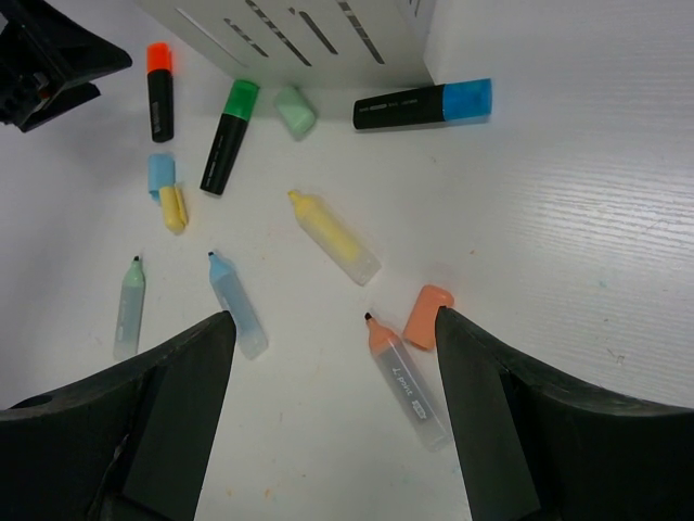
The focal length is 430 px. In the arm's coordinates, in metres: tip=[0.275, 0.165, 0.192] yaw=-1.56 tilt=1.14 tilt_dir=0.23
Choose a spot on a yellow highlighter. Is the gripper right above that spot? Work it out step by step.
Yellow highlighter: at (323, 227)
Where the gripper would land: (446, 338)
Error right in the image ≈ -0.087 m
Error up in the image ≈ 0.087 m
Image right, in the arm's axes = (cos(yaw), sin(yaw)) = (cos(-1.56), sin(-1.56)) = (0.011, -1.000)
Image up, in the arm's axes = (-sin(yaw), cos(yaw)) = (1.000, 0.011)
Move = error right × image right + error up × image up = -0.087 × (0.011, -1.000) + 0.087 × (1.000, 0.011) = (0.086, 0.088) m
New position = tip + move = (0.275, 0.165) + (0.086, 0.088) = (0.361, 0.253) m
Length of the move = √(0.086² + 0.088²) = 0.123 m
Lined up (within 0.02 m)? 0.123 ≥ 0.02, so no
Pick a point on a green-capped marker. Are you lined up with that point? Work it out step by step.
Green-capped marker: at (240, 105)
Where the gripper would land: (446, 338)
Error right in the image ≈ -0.167 m
Error up in the image ≈ 0.211 m
Image right, in the arm's axes = (cos(yaw), sin(yaw)) = (cos(-1.56), sin(-1.56)) = (0.011, -1.000)
Image up, in the arm's axes = (-sin(yaw), cos(yaw)) = (1.000, 0.011)
Move = error right × image right + error up × image up = -0.167 × (0.011, -1.000) + 0.211 × (1.000, 0.011) = (0.209, 0.169) m
New position = tip + move = (0.275, 0.165) + (0.209, 0.169) = (0.484, 0.334) m
Length of the move = √(0.209² + 0.169²) = 0.269 m
Lined up (within 0.02 m)? 0.269 ≥ 0.02, so no
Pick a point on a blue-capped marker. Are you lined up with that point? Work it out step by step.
Blue-capped marker: at (466, 100)
Where the gripper would land: (446, 338)
Error right in the image ≈ 0.030 m
Error up in the image ≈ 0.162 m
Image right, in the arm's axes = (cos(yaw), sin(yaw)) = (cos(-1.56), sin(-1.56)) = (0.011, -1.000)
Image up, in the arm's axes = (-sin(yaw), cos(yaw)) = (1.000, 0.011)
Move = error right × image right + error up × image up = 0.030 × (0.011, -1.000) + 0.162 × (1.000, 0.011) = (0.162, -0.028) m
New position = tip + move = (0.275, 0.165) + (0.162, -0.028) = (0.437, 0.137) m
Length of the move = √(0.162² + (-0.028)²) = 0.164 m
Lined up (within 0.02 m)? 0.164 ≥ 0.02, so no
